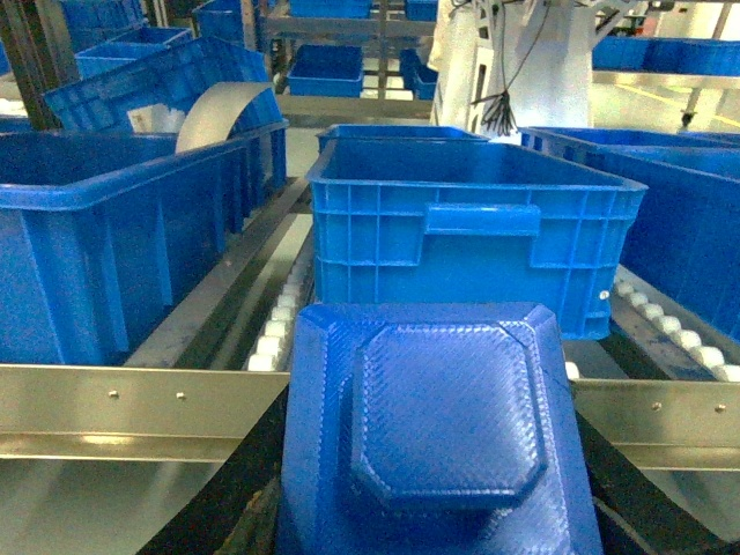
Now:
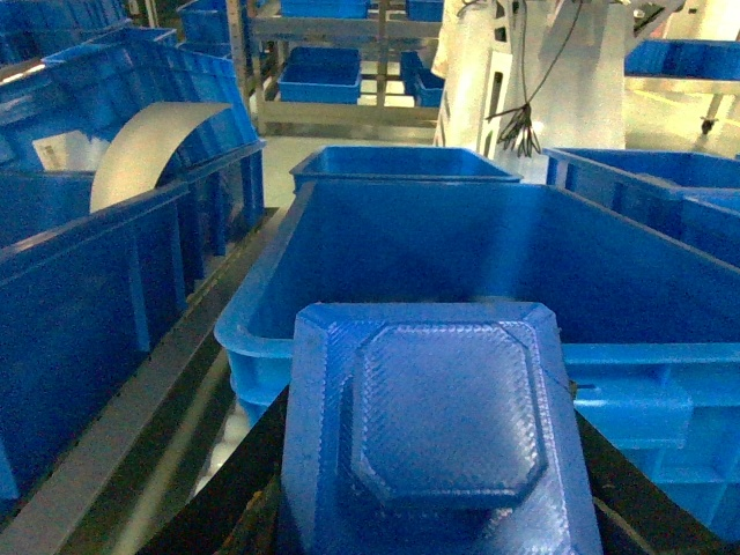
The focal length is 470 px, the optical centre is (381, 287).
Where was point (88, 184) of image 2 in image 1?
[172, 140]
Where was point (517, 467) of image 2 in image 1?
on the gripper
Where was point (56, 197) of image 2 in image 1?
[148, 150]
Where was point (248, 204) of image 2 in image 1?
[275, 172]
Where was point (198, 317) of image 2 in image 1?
[254, 235]
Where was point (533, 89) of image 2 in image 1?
[511, 78]
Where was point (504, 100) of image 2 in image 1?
[487, 87]
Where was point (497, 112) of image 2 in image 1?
[481, 98]
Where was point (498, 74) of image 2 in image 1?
[483, 66]
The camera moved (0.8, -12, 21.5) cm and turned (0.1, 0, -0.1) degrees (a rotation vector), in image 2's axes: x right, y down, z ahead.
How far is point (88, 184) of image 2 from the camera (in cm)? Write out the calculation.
In image 1: (172, 140)
Lens distortion: small
Corrected for the turn = (172, 140) rotated by (-0.1, 0, 0.1) degrees = (172, 141)
Shift in x = 172 − 88 = 84 px
Pixels from centre = 172 − 381 = -209 px
Depth = (focal length × move right − pixels from centre × move ahead) ÷ shift = (470 × 0.8 − (-209) × 21.5) ÷ 84 = (376 − (-4493.5)) ÷ 84 = 4869.5 ÷ 84 = 58.0 cm
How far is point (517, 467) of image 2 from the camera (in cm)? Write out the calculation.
In image 1: it moves with the camera, so can't triangulate
Depth ≈ 6.3 cm
